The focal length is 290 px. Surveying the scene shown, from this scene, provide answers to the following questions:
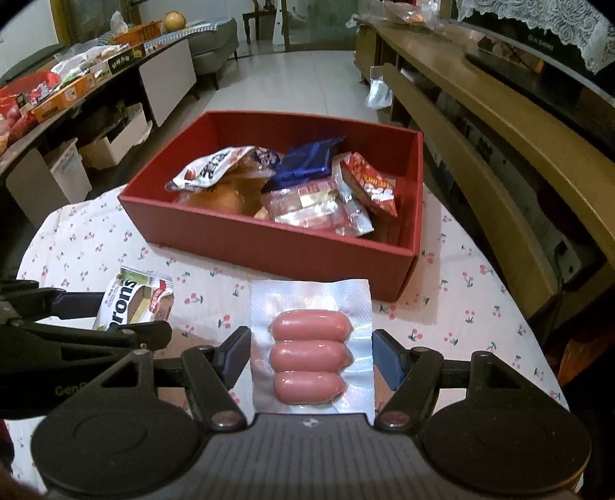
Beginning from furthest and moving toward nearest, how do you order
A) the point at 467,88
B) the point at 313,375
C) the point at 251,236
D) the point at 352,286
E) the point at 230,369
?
the point at 467,88
the point at 251,236
the point at 352,286
the point at 313,375
the point at 230,369

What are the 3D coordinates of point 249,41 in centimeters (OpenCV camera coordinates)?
(-69.3, -253.9, 241.0)

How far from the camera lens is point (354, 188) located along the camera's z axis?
25.2 centimetres

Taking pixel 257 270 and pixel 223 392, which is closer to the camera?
pixel 223 392

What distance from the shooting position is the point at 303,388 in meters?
0.12

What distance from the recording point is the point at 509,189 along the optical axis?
29.1 centimetres

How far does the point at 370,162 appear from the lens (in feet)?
1.08

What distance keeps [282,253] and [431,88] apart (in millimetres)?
482

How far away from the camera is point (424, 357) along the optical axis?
8.8 centimetres

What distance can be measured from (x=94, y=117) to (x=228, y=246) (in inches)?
33.92

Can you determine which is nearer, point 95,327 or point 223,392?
point 223,392

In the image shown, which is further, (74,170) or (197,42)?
(197,42)

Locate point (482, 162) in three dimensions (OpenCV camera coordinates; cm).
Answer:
(21.8, -13.6, 30.0)

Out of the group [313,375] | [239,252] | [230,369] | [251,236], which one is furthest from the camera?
[239,252]

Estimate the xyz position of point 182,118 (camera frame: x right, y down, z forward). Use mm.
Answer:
(-618, -725, 1145)

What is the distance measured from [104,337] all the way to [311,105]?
127.4 centimetres

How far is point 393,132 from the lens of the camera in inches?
11.49

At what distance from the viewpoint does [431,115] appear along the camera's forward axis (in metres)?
0.41

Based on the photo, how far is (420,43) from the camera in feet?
1.62

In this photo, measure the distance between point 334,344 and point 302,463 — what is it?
3.69 inches

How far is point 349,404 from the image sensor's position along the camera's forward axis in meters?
0.13

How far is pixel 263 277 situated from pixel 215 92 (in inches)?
61.16

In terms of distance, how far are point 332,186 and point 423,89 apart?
0.40m
